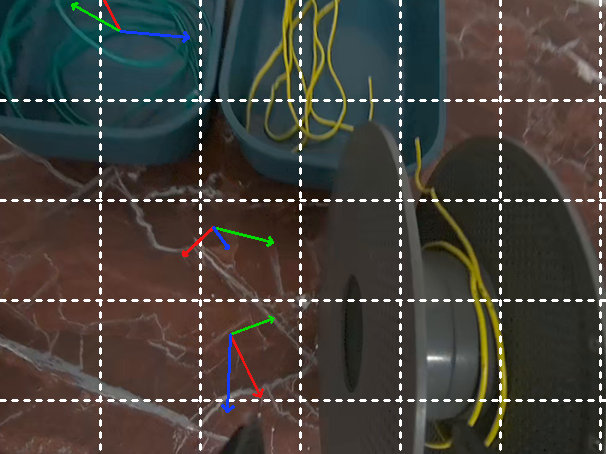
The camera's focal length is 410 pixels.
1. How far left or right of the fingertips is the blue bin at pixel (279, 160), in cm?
Left 4.9 cm
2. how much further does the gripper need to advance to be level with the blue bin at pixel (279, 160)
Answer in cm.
Approximately 20.4 cm
